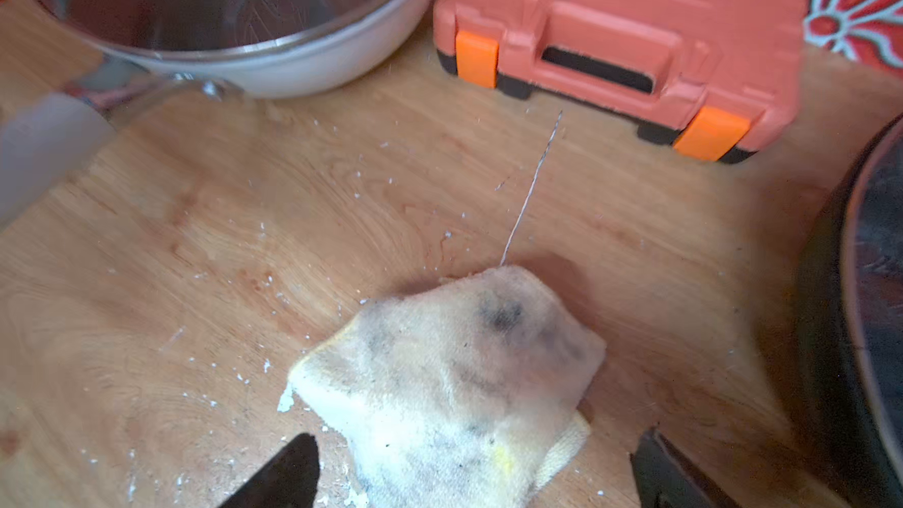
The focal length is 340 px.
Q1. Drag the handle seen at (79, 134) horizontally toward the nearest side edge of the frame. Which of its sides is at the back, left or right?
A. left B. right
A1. B

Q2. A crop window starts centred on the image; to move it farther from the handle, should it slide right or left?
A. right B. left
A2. A

